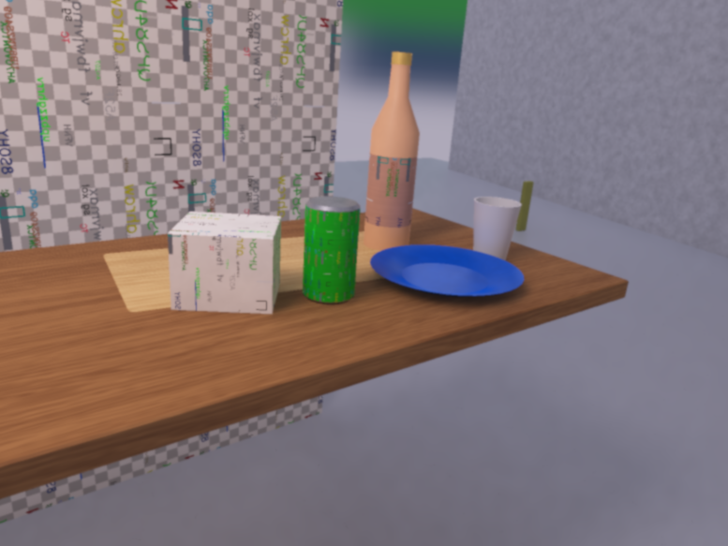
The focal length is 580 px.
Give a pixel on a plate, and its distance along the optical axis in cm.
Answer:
(447,270), 85.1 cm

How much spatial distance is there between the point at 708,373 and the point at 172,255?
214.8 centimetres

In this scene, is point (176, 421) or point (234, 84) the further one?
point (234, 84)

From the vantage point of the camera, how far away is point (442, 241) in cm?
101.4

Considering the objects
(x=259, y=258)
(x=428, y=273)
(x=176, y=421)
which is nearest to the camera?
(x=176, y=421)

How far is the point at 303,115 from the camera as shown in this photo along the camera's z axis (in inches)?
54.34

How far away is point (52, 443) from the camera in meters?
0.426

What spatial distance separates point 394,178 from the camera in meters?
0.894

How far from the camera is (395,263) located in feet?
2.779

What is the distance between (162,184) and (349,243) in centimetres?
69.8

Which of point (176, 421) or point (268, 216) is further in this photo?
point (268, 216)

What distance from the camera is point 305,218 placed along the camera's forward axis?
690 millimetres

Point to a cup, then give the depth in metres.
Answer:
(494, 225), 0.881 metres

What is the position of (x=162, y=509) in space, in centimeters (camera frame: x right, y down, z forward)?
(-45.7, 53.8, 131.2)

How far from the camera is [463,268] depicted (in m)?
0.865

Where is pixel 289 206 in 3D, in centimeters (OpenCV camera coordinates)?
(-18.6, -16.5, 143.4)

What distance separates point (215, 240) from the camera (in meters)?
0.636

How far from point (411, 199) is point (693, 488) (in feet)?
3.910

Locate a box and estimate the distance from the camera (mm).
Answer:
[225,262], 645 mm

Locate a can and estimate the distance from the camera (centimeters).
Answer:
(330, 249), 68.0 centimeters

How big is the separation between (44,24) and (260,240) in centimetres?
71.2
